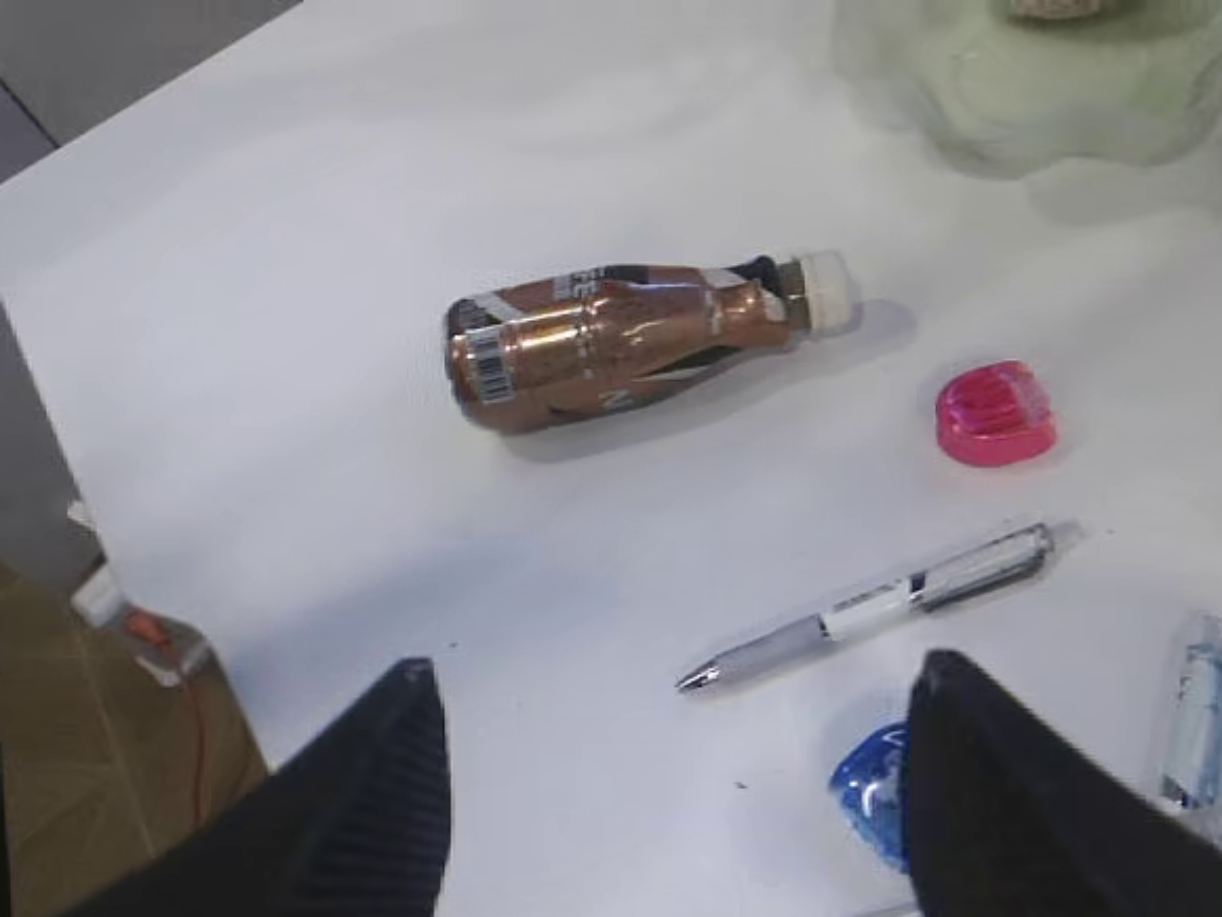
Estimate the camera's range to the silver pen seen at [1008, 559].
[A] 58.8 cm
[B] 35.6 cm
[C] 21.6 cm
B
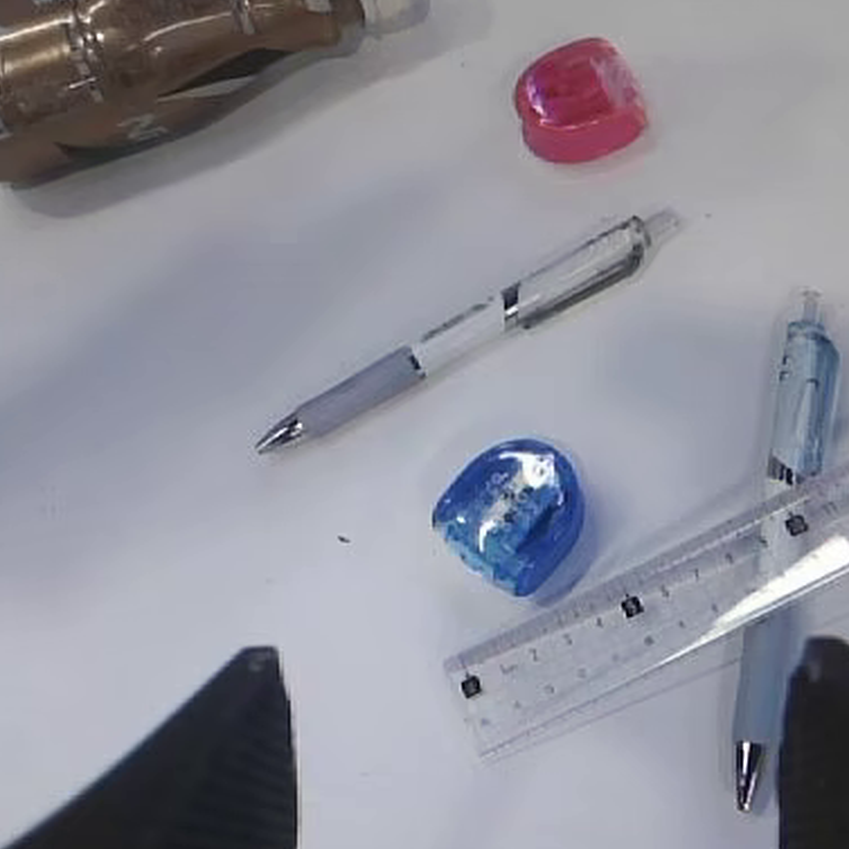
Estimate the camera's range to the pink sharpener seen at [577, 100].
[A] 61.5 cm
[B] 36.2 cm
B
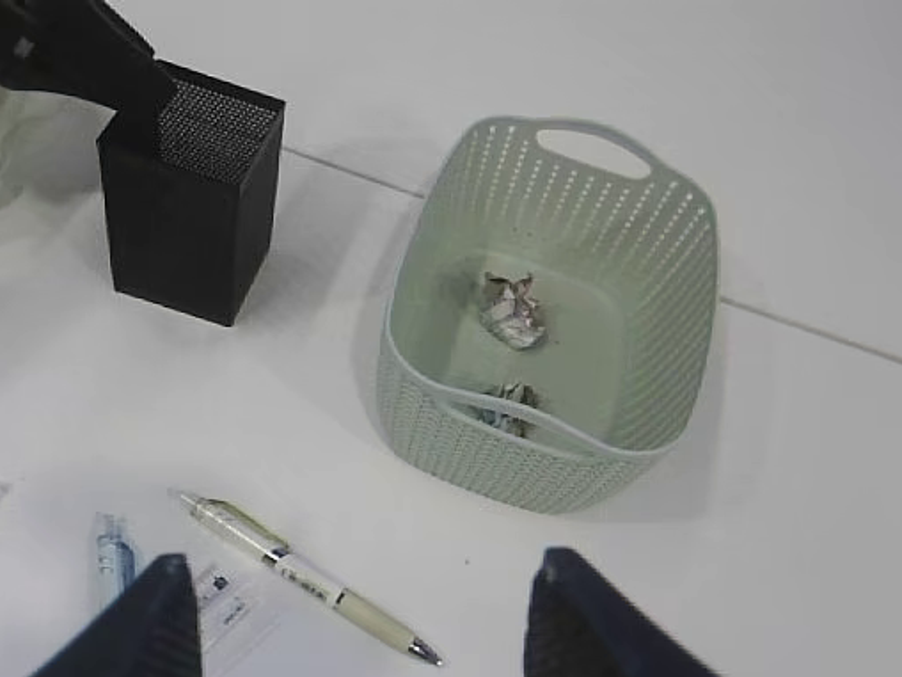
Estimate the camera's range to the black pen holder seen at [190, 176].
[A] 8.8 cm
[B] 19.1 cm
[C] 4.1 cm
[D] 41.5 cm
D
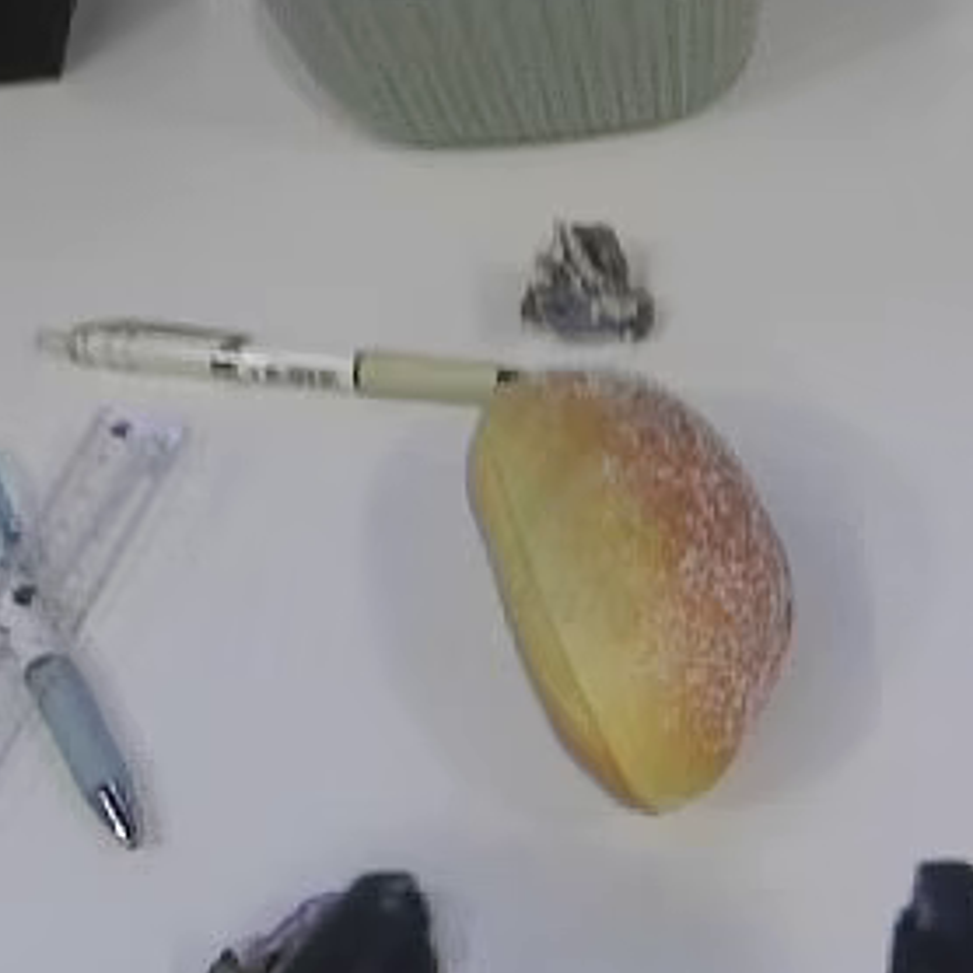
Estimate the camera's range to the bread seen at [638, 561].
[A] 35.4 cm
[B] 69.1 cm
A
